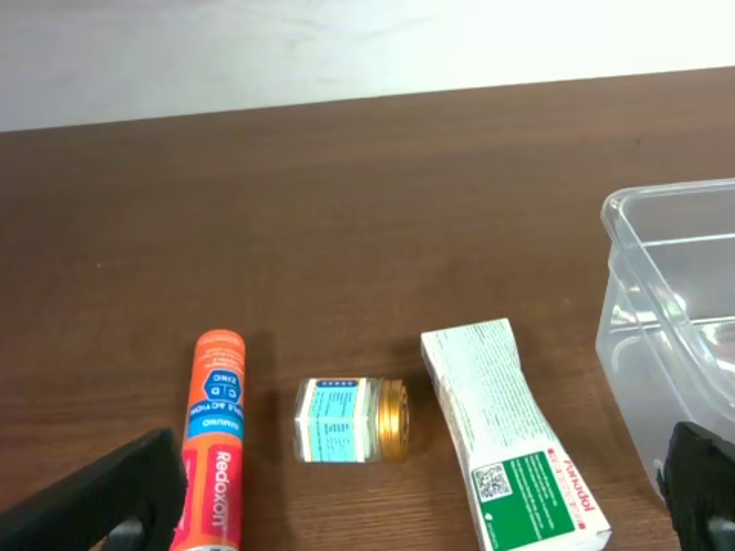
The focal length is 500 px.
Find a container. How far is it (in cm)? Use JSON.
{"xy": [351, 407], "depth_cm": 23.0}
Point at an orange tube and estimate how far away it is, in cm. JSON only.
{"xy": [218, 496], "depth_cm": 21.4}
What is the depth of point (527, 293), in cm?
33.7
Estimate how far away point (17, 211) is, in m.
0.45
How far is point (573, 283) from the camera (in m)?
0.34
